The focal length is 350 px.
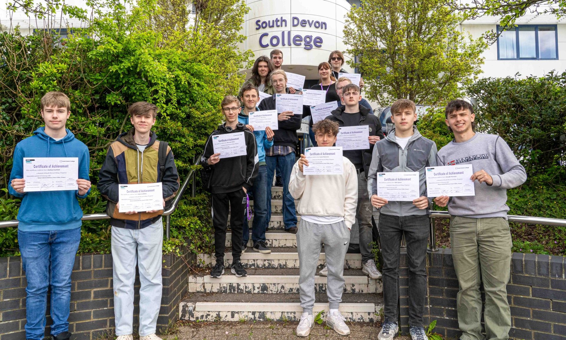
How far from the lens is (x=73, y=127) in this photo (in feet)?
14.2

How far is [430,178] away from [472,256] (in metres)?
0.81

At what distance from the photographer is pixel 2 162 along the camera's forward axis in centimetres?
418

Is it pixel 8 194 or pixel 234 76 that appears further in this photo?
pixel 234 76

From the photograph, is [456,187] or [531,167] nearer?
[456,187]

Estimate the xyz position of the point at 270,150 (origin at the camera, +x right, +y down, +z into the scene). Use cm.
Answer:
(-18, -27, 495)

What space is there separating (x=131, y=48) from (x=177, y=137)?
4.03 ft

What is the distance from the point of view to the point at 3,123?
4.16 meters

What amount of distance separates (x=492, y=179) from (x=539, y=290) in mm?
1187

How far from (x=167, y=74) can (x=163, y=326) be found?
2987 mm

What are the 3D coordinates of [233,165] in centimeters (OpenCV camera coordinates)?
(-59, -6, 422)

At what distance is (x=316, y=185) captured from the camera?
364 centimetres

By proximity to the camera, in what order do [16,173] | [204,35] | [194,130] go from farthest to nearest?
[204,35]
[194,130]
[16,173]

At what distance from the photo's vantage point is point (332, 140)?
371 cm

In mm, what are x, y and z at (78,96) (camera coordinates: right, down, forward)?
(-2531, -912, 4352)

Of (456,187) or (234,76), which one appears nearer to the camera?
(456,187)

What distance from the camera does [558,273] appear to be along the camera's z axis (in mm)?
3182

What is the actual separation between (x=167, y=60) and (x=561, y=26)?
79.8ft

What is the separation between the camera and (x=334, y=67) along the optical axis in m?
6.02

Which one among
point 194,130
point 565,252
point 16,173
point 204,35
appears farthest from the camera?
point 204,35

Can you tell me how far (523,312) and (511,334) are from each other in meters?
0.24

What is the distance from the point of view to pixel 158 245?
11.5ft

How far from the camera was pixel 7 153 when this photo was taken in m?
4.17
